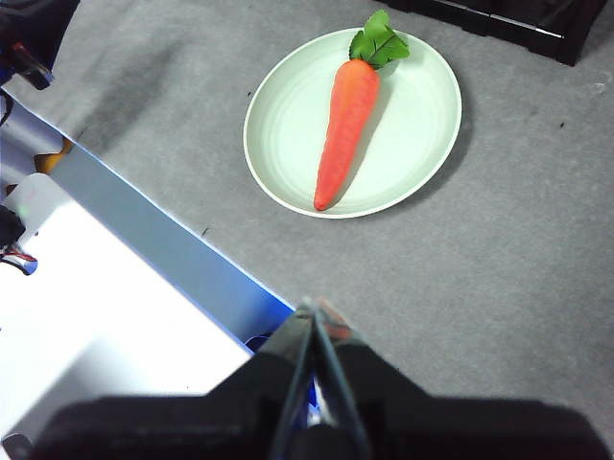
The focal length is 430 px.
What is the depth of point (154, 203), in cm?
45.1
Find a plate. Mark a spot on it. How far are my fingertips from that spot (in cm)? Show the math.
Where the fingertips would meet: pixel (314, 311), depth ~ 13.4 cm
Plate: pixel (410, 131), depth ~ 40.1 cm
Forward = object depth - fingertip depth = 40.1 - 13.4 = 26.7 cm
Right of the fingertips ~ 8.8 cm
Down from the fingertips ~ -11.6 cm
Distance = sqrt(forward**2 + right**2 + down**2) = sqrt(26.7**2 + 8.8**2 + (-11.6)**2) = 30.4 cm
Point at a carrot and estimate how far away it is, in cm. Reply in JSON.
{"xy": [376, 45], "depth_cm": 39.8}
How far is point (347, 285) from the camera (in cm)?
36.9
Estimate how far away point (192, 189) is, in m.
0.446
